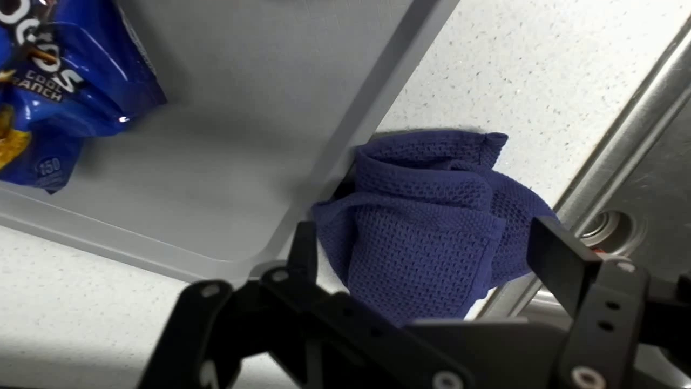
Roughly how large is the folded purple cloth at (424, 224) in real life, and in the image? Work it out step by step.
Actual span ≈ 15.4 cm
Edge pixels: (338, 277), (504, 175)
Span in the image = √((504 - 338)² + (277 - 175)²) = 195 px
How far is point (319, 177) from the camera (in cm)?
29.5
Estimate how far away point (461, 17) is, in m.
0.25
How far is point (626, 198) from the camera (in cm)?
34.3
